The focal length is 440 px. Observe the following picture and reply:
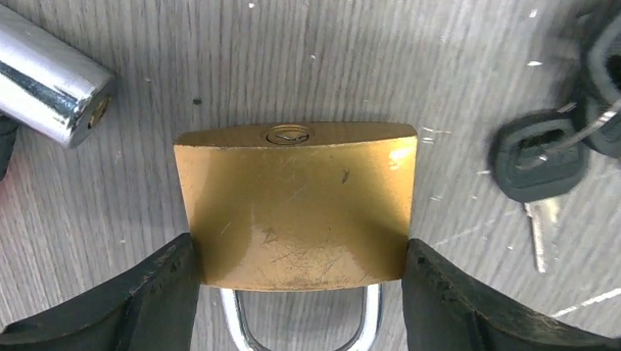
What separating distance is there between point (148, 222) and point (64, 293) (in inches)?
2.19

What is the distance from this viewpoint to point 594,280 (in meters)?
0.159

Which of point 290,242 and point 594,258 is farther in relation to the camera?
point 594,258

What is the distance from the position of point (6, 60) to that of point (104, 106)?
0.025 metres

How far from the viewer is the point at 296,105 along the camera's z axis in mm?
131

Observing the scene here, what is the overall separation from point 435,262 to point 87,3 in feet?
0.381

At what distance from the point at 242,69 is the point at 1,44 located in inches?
2.33

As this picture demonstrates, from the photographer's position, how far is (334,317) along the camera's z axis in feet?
0.571

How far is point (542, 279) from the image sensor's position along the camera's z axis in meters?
0.160

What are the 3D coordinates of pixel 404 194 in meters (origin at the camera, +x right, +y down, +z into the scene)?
(0.027, 0.005, 0.126)

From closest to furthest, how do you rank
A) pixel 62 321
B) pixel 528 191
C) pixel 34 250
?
pixel 62 321 → pixel 528 191 → pixel 34 250

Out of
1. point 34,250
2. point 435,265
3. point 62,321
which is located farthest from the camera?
point 34,250

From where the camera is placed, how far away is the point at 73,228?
157 millimetres

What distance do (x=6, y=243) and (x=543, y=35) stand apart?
0.192m

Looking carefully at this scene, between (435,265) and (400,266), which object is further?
(400,266)

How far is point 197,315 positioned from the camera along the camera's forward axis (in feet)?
0.579

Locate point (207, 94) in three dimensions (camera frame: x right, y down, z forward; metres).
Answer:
(-0.030, -0.024, 0.131)

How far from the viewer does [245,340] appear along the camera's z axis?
0.157 metres

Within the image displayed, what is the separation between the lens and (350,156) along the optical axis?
11.7 centimetres

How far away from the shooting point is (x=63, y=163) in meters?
0.144

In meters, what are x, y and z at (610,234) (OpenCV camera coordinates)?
(0.101, 0.020, 0.149)

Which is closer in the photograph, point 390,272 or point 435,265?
point 435,265

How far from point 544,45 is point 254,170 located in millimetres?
84
